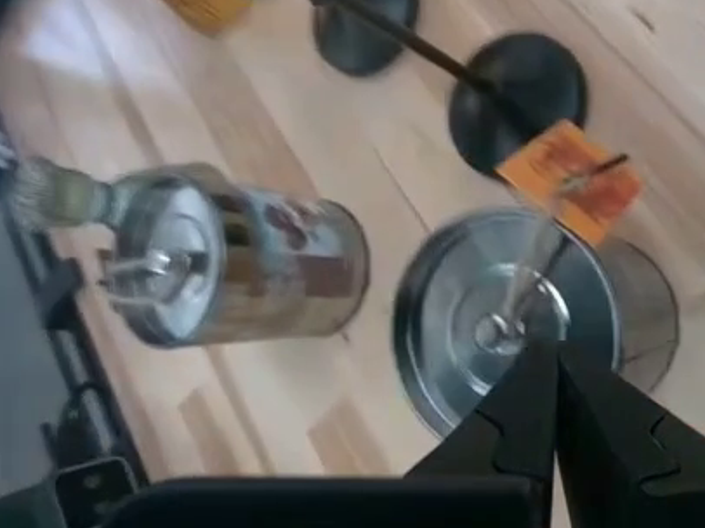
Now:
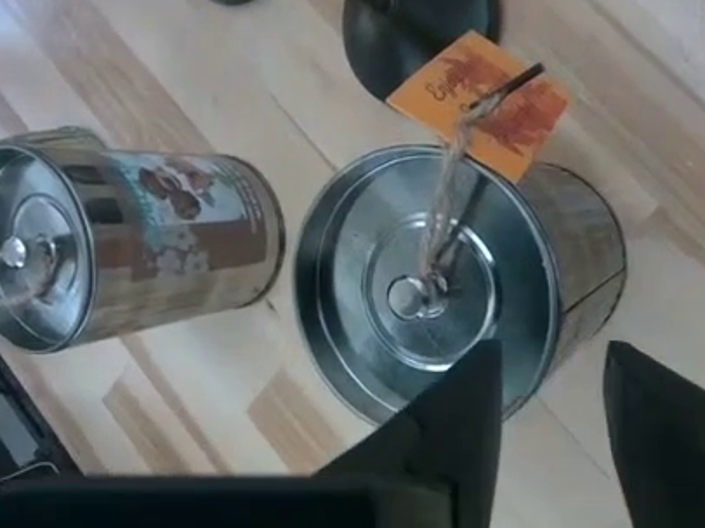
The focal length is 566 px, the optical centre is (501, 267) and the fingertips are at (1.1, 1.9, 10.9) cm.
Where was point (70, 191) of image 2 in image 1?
[213, 215]
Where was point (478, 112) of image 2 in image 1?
[570, 187]
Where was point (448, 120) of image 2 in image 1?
[545, 191]
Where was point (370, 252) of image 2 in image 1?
[460, 293]
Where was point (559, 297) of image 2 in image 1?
[622, 346]
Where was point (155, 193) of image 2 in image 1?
[274, 225]
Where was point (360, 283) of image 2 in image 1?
[447, 319]
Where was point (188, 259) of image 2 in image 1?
[290, 285]
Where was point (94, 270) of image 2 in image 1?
[221, 282]
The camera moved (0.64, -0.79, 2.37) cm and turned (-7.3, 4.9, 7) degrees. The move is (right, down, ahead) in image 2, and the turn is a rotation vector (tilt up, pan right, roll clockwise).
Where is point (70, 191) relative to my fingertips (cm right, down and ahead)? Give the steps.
Match in image 1: (213, 215)
Lens distortion: small
Without the rotation = (213, 215) rotated by (7.3, -4.9, -7) degrees = (135, 178)
Disparity in x = 135 - 70 = 65 px
Pixels from centre = 135 - 501 = -366 px
Depth = (focal length * move right - pixels from centre * move ahead) / disparity = (566 * 0.64 - (-366) * 2.37) / 65 = (362.24 - (-867.42)) / 65 = 1229.66 / 65 = 18.9 cm
Right of the camera: about -14.6 cm
Down from the camera: about -2.6 cm
Offset = (right, down, depth) - fingertips = (-14.6, -2.6, 18.9) - (1.1, 1.9, 10.9) = (-15.7, -4.5, 8.0) cm
Between the fingers? no
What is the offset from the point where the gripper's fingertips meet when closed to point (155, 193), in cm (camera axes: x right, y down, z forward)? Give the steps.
Match in image 1: (274, 225)
Lens distortion: too large to triangulate
Depth: about 21.0 cm
Right of the camera: about -13.0 cm
Down from the camera: about -2.8 cm
Offset = (right, down, depth) - fingertips = (-13.0, -2.8, 21.0) - (1.1, 1.9, 10.9) = (-14.1, -4.7, 10.1) cm
Between the fingers? no
